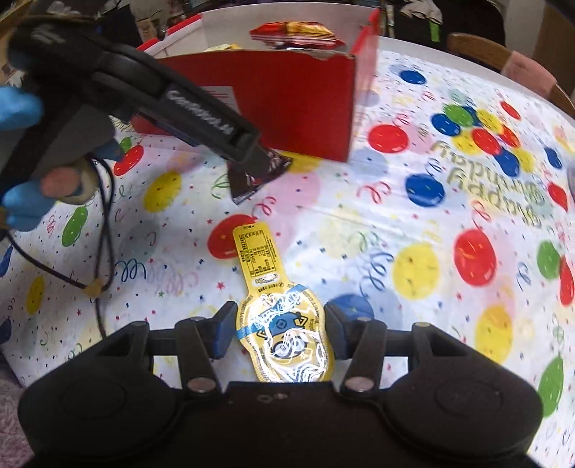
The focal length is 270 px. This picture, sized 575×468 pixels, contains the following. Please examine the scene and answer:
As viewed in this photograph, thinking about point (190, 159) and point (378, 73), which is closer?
point (190, 159)

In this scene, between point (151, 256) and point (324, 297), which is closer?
point (324, 297)

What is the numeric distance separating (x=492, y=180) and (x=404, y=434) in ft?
0.903

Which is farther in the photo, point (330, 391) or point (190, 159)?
point (190, 159)

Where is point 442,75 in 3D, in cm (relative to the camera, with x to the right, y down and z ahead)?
(26.2, -27.8, 31.5)

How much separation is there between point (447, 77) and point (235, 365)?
0.485m

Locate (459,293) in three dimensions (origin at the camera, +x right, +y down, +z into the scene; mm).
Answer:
(130, 35, 163)

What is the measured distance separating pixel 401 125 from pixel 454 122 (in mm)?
80

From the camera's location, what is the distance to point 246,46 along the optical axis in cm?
33.9

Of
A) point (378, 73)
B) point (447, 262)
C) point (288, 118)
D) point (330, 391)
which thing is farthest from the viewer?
point (378, 73)

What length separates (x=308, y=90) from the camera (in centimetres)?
17.5

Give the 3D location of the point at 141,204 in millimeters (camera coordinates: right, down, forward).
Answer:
(-140, -40, 239)

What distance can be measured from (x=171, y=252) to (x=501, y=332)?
0.270 metres

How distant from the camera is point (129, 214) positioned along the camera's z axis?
0.235m

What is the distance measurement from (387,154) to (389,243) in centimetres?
9.8

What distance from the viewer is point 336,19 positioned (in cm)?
26.0

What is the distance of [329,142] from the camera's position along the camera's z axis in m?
0.218

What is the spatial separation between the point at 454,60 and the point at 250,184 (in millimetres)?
500

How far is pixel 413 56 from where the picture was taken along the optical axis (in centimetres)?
35.2

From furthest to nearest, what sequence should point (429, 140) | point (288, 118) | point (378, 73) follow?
point (378, 73)
point (429, 140)
point (288, 118)

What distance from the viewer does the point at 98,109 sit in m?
0.099

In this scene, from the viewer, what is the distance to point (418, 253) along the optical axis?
0.183 m

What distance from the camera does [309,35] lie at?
221 mm
